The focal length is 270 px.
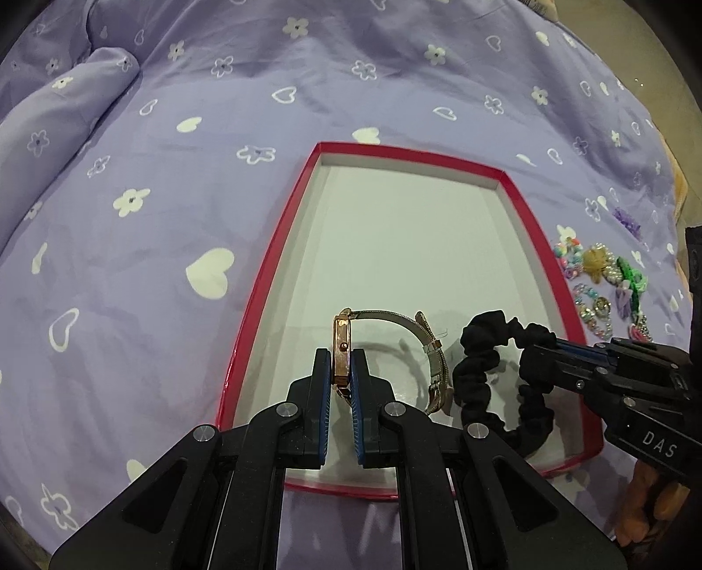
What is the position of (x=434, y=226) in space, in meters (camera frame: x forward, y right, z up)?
(0.219, 0.082, 0.053)

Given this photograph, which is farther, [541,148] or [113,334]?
[541,148]

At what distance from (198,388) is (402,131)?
1.163 feet

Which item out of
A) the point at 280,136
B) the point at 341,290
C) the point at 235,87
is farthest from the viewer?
the point at 235,87

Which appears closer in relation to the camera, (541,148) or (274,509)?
(274,509)

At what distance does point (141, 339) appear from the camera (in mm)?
136

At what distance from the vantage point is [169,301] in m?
0.155

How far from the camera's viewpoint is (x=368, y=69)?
329mm

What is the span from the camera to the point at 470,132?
31.1 centimetres

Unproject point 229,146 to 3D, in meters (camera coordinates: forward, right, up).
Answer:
(0.256, -0.122, 0.159)

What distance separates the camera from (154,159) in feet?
0.786

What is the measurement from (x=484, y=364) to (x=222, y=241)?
0.628 ft

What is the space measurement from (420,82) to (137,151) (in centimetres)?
44.4

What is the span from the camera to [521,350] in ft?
0.492

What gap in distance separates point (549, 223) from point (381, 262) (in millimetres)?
227

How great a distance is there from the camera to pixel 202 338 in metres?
0.145

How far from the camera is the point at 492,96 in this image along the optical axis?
1.137 ft

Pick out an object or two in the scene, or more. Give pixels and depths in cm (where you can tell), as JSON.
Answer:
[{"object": "purple bedcover", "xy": [175, 176], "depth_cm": 22.5}, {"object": "shallow red box", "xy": [268, 280], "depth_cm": 15.7}, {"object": "metal mesh band", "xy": [432, 351]}, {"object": "rose-gold wristwatch", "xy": [342, 351], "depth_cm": 11.8}]
